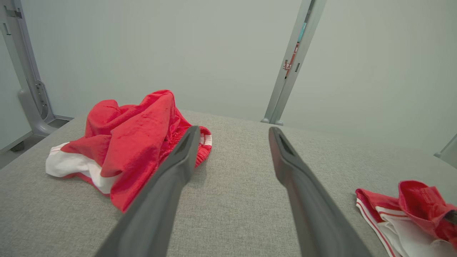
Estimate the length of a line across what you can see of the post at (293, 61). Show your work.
Physical size ≈ 8.0 cm
Edges: (283, 57), (302, 64)
Size in pixels = √((302 - 283)² + (64 - 57)²) = 20 px
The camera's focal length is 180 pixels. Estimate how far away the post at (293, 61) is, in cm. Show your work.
Distance = focal length · physical size / size in pixels = 180 · 8.0 / 20 = 72.0 cm
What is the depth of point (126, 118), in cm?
21.9
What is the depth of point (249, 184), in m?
0.265
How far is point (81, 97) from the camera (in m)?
0.726
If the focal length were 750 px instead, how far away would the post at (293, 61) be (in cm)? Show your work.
Distance = focal length · physical size / size in pixels = 750 · 8.0 / 20 = 300.0 cm
